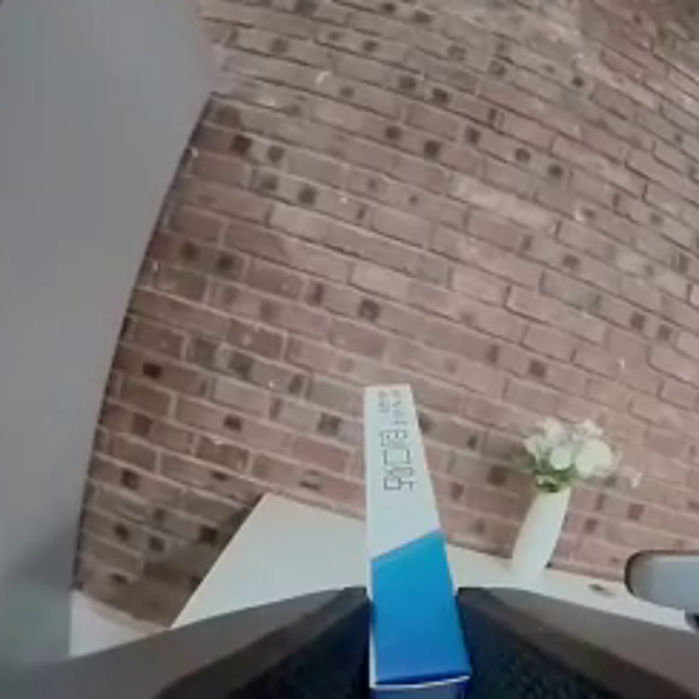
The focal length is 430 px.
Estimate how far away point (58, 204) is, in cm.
42.9
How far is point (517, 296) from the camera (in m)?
0.871
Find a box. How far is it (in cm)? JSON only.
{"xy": [411, 617], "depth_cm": 10.3}
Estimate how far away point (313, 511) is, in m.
0.824
